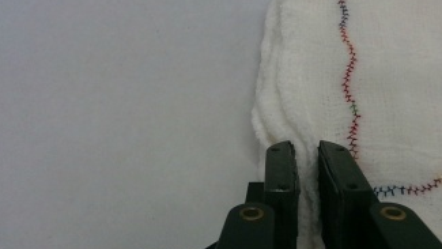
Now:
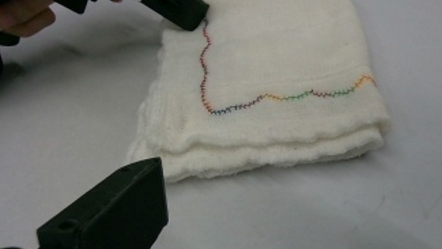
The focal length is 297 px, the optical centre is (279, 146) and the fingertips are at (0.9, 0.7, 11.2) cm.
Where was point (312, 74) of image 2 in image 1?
out of view
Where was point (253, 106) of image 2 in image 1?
[429, 195]
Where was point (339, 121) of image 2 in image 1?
out of view
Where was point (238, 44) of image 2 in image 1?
[400, 76]
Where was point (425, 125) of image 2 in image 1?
out of view
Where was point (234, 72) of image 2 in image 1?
[399, 127]
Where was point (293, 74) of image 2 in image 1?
out of view
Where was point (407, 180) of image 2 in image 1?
out of view
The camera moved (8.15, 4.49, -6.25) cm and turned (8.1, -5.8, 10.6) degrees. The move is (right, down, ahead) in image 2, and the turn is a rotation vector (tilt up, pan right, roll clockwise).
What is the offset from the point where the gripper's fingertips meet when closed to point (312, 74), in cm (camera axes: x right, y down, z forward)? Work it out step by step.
Match in image 1: out of view, so can't triangulate
Estimated depth ≈ 16.6 cm
Right of the camera = (x - centre x) * depth / focal length = (312 - 279) * 16.6 / 297 = 1.8 cm
Down from the camera = (y - centre y) * depth / focal length = (74 - 146) * 16.6 / 297 = -4.0 cm
From the fingertips = (right, down, depth) - fingertips = (1.8, -4.0, 16.6) - (0.9, 0.7, 11.2) = (0.9, -4.7, 5.4) cm
Between the fingers? no
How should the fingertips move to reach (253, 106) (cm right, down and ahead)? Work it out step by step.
Match in image 1: (429, 195)
Lens distortion: small
Without the rotation = (429, 195) rotated by (-8.1, 5.8, -10.6) degrees = (485, 209)
Disparity in x = 485 - 253 = 232 px
Pixels from centre = 485 - 279 = 206 px
Depth = (focal length * move right - pixels from centre * move ahead) / disparity = (297 * 8.15 - 206 * (-6.25)) / 232 = (2420.55 - (-1287.5)) / 232 = 3708.05 / 232 = 16.0 cm
Right of the camera = (x - centre x) * depth / focal length = (253 - 279) * 16.0 / 297 = -1.4 cm
Down from the camera = (y - centre y) * depth / focal length = (106 - 146) * 16.0 / 297 = -2.2 cm
From the fingertips = (right, down, depth) - fingertips = (-1.4, -2.2, 16.0) - (0.9, 0.7, 11.2) = (-2.3, -2.9, 4.8) cm
Between the fingers? no
